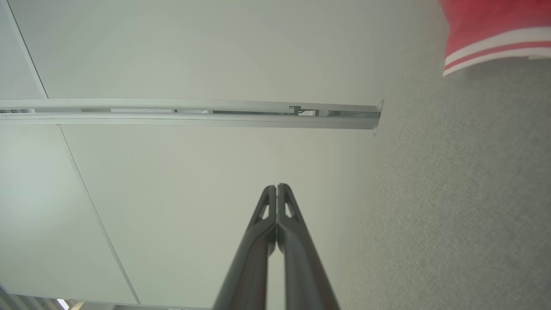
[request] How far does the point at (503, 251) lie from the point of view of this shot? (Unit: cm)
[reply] 13.2 cm
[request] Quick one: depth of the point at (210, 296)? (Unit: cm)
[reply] 102.7 cm
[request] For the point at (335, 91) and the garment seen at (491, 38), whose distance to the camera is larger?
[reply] The point at (335, 91)
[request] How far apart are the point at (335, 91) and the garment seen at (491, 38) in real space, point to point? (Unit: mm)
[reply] 510 mm
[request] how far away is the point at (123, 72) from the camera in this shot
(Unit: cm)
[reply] 60.3 cm
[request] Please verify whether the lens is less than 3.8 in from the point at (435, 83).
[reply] No
